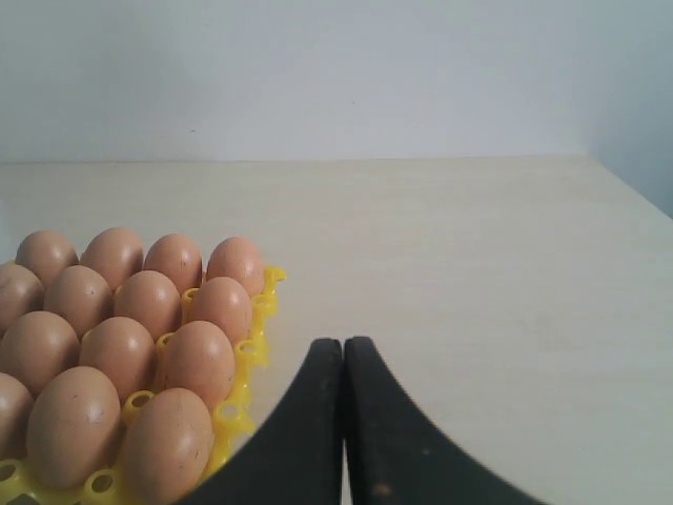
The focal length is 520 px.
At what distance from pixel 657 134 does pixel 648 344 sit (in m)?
0.43

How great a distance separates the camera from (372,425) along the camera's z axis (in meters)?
0.08

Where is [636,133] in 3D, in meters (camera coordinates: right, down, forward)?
(0.411, -0.135, 0.713)

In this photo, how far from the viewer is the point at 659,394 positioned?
36.4cm

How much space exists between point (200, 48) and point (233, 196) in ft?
0.58

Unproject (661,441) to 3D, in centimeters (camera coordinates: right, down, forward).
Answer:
(20.7, 13.2, 33.0)

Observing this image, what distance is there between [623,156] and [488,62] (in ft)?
0.83

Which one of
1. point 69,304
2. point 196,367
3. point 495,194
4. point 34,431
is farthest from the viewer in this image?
point 495,194

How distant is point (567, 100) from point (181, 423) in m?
0.63

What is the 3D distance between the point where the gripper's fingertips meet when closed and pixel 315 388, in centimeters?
2.9

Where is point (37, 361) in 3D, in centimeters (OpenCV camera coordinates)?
(-16.7, 7.3, 29.4)

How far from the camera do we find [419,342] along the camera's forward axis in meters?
0.40

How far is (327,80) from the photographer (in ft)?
2.11

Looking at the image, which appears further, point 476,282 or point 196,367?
point 476,282

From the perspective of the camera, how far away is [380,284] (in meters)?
0.47

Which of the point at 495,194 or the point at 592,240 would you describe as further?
the point at 495,194

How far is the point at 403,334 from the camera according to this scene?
1.346 ft

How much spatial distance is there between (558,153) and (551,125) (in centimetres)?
4.6

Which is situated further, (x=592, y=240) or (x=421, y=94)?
(x=421, y=94)

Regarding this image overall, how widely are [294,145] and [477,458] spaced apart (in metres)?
0.47

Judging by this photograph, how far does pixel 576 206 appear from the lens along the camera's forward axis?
1.996 feet

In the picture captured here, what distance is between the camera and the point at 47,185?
62.1 centimetres

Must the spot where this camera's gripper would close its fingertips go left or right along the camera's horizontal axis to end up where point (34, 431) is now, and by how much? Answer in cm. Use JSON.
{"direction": "left", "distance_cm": 14.7}

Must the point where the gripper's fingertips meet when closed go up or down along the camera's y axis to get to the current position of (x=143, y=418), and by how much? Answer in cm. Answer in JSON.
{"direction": "down", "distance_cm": 6.0}

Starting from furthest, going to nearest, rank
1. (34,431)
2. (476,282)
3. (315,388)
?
(476,282)
(34,431)
(315,388)

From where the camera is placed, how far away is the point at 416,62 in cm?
63.8

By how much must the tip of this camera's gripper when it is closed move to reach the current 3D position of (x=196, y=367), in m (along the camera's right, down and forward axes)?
(-0.079, 0.042, 0.169)
